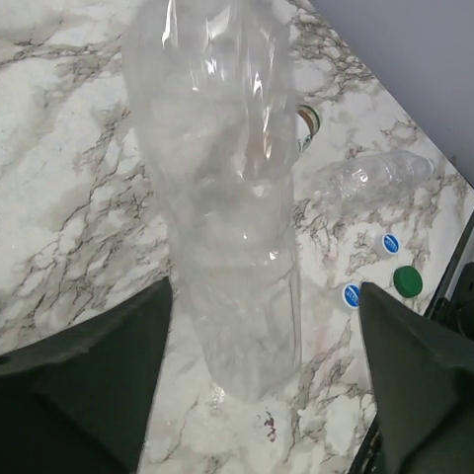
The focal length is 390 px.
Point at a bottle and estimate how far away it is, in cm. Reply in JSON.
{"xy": [363, 183], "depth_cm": 51.3}
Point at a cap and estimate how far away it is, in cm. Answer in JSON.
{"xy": [408, 278], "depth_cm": 48.9}
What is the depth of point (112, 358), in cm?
9.6
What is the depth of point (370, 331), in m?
0.132
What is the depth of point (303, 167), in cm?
48.2
